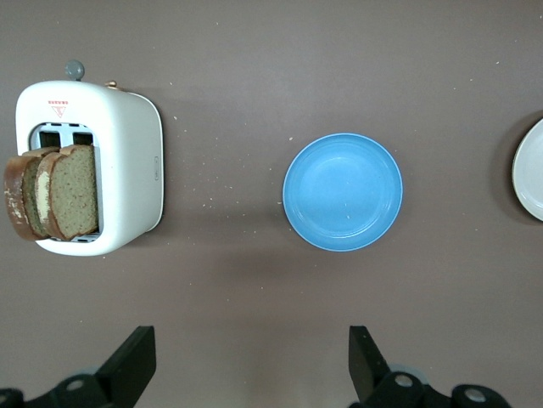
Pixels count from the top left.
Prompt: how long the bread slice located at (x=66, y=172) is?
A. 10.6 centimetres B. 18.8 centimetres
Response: A.

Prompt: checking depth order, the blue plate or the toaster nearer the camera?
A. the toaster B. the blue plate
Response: A.

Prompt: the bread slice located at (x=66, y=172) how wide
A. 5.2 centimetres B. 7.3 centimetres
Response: B.

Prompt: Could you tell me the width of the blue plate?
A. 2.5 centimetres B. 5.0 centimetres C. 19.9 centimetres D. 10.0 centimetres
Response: C.

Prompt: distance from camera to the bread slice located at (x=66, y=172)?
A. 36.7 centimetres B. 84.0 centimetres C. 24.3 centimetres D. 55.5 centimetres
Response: A.

